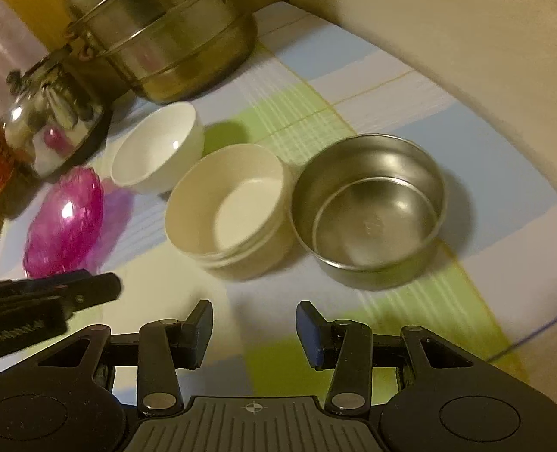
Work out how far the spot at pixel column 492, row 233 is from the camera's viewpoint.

It's 8.2 in away.

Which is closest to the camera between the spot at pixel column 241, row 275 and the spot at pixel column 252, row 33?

The spot at pixel column 241, row 275 is nearer the lens.

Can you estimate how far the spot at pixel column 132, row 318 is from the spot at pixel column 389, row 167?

11.2 in

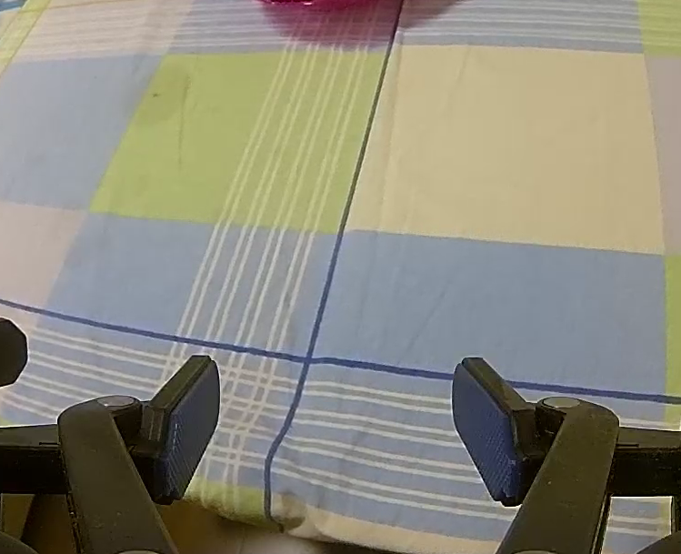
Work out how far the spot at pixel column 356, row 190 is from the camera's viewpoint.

It's 15.1 in away.

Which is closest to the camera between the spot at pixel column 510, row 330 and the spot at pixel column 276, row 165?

The spot at pixel column 510, row 330 is nearer the lens.

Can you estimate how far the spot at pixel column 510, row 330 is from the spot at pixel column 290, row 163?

6.8 in

